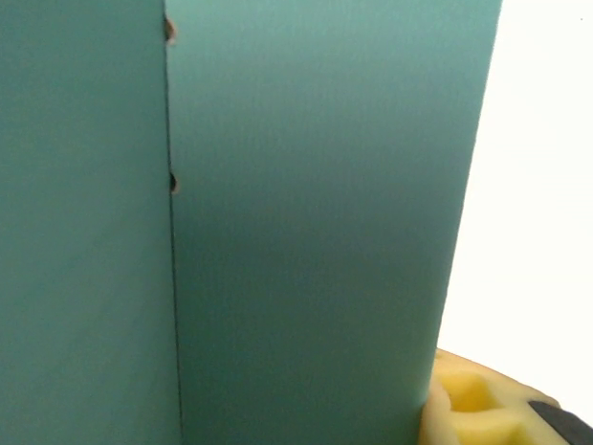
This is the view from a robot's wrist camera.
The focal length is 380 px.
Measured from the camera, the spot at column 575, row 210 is 0.197 m away.
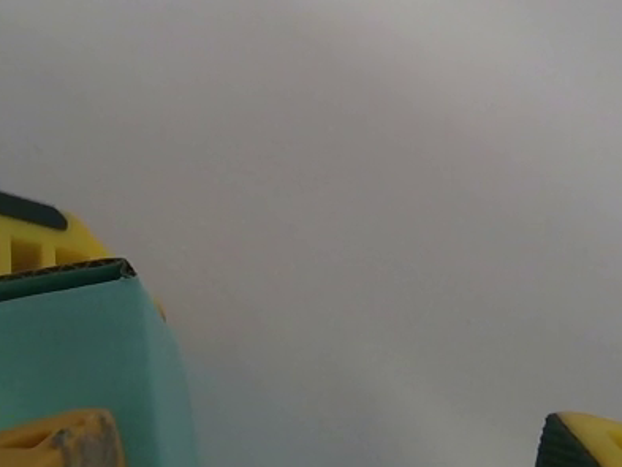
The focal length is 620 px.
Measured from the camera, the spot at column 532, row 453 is 0.190 m away.
